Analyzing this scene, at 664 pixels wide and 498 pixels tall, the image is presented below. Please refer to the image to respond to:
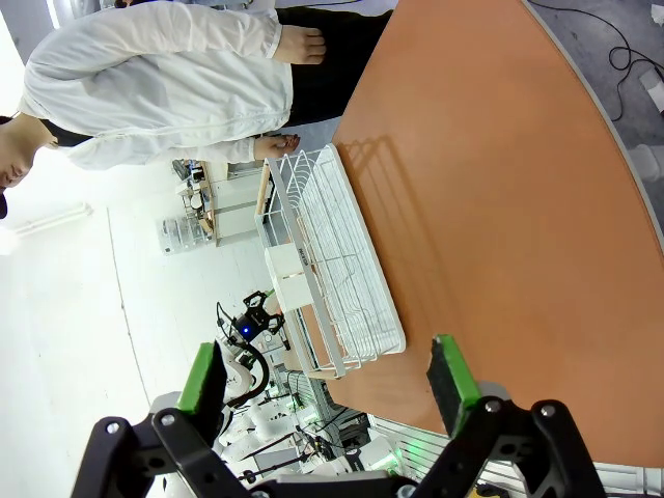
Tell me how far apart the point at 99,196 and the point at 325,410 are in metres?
4.14

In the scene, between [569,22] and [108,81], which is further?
[569,22]

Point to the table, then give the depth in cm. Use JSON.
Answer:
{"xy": [498, 187], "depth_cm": 37.4}

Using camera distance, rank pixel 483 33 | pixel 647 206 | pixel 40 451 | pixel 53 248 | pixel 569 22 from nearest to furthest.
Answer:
pixel 647 206 → pixel 483 33 → pixel 569 22 → pixel 40 451 → pixel 53 248

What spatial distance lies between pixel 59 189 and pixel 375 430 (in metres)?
4.61

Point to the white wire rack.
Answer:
(327, 265)

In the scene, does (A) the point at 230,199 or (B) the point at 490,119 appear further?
(A) the point at 230,199

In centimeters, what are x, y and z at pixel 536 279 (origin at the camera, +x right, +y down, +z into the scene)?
(21.2, 2.4, 35.1)

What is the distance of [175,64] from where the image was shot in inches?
25.32

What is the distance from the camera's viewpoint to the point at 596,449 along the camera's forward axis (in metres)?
0.29

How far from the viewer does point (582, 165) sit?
0.27 m

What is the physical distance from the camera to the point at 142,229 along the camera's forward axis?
15.764ft

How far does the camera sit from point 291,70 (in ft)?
2.42

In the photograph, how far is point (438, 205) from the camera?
1.599 ft

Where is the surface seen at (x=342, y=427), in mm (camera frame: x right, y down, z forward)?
(64, 1086, 2212)

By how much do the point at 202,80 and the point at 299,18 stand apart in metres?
0.25

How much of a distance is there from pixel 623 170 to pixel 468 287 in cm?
26.8

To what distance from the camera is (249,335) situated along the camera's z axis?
1056mm

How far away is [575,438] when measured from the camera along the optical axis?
7.6cm
